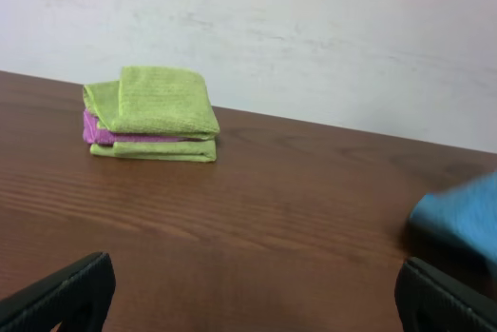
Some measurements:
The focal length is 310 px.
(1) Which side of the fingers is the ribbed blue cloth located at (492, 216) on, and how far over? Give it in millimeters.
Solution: Relative to the jaws, the side-to-side position of the ribbed blue cloth located at (492, 216) is 222 mm to the right.
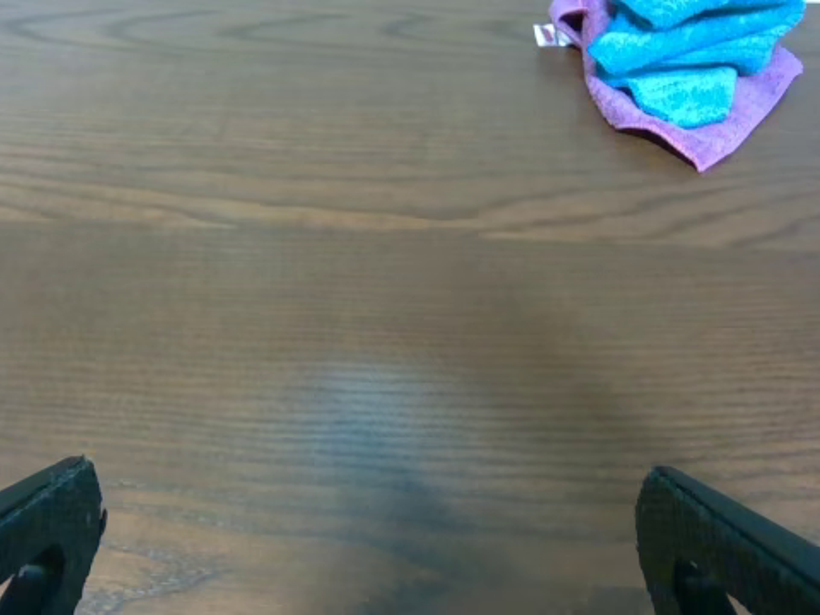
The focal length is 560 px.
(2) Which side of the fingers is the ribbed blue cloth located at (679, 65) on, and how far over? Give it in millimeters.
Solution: Relative to the jaws, the side-to-side position of the ribbed blue cloth located at (679, 65) is 222 mm to the right.
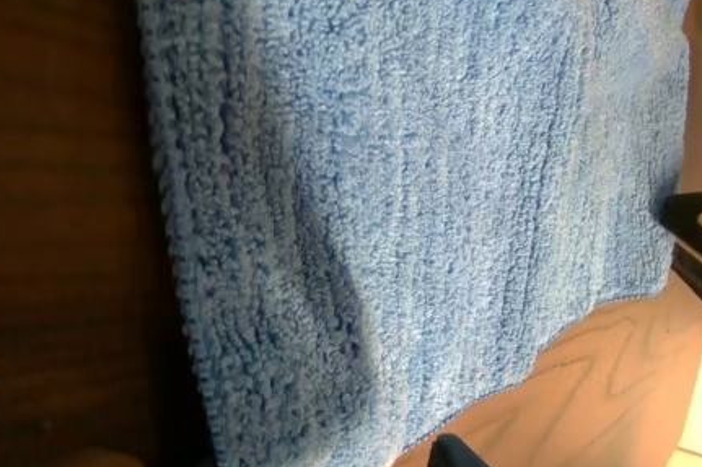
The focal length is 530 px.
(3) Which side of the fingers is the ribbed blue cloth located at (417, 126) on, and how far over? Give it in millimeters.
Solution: Relative to the jaws, the side-to-side position of the ribbed blue cloth located at (417, 126) is 21 mm to the right.
